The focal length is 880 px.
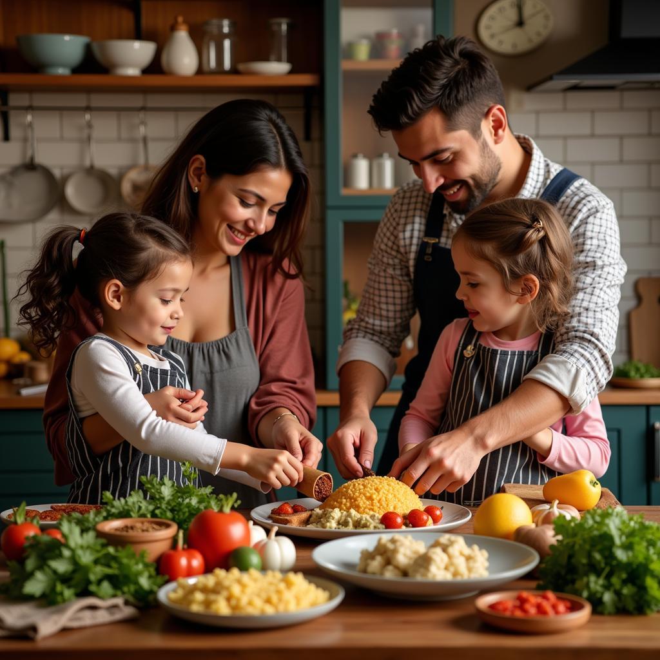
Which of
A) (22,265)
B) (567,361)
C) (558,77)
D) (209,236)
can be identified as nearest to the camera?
(567,361)

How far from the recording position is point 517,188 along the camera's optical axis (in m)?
2.28

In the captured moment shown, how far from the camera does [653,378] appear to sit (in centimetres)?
365

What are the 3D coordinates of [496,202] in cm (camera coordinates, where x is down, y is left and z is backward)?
(-32, -41, -217)

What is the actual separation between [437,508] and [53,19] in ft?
11.0

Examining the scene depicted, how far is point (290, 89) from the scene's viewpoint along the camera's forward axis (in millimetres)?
4102

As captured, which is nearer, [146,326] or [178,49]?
[146,326]

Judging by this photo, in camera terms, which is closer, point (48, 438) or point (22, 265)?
point (48, 438)

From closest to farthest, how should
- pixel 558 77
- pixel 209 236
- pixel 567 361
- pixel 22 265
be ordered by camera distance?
pixel 567 361, pixel 209 236, pixel 558 77, pixel 22 265

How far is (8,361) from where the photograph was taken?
4.01m

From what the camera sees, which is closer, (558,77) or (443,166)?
(443,166)

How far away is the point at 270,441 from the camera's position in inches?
86.6

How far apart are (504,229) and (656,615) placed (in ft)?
3.34

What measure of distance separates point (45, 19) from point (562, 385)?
3.23 metres

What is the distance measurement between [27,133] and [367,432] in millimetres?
2820

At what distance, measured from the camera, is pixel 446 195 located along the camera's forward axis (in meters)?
2.23

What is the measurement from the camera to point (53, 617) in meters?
1.12

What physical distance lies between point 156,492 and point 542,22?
3.36 metres

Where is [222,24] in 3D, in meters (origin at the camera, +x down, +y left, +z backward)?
(-1.33, 0.47, -3.85)

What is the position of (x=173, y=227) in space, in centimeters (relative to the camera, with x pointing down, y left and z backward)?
(-26, 40, -226)

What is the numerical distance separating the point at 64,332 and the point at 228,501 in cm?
92

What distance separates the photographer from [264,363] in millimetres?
2395

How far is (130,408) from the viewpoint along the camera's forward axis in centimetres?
178
